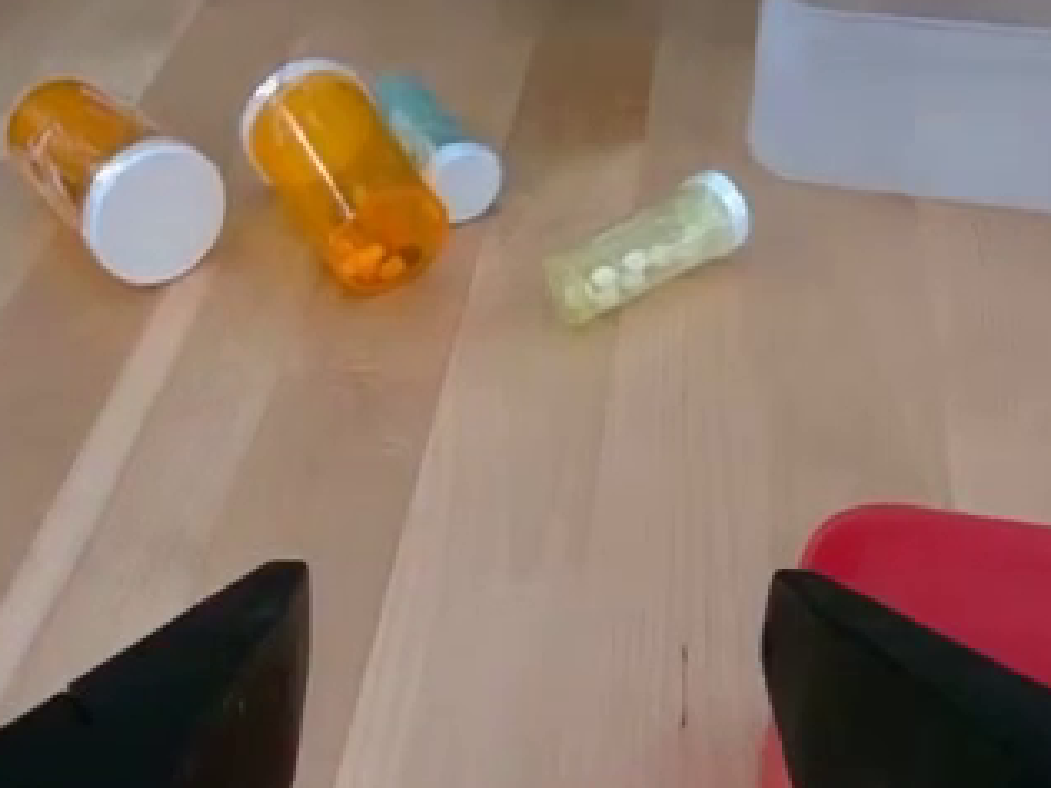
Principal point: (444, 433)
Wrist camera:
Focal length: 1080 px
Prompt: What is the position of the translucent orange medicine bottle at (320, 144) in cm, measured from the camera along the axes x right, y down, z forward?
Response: (-3.9, -8.9, 33.2)

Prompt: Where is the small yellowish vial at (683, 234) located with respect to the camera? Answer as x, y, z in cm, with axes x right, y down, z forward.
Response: (7.3, -6.2, 33.3)

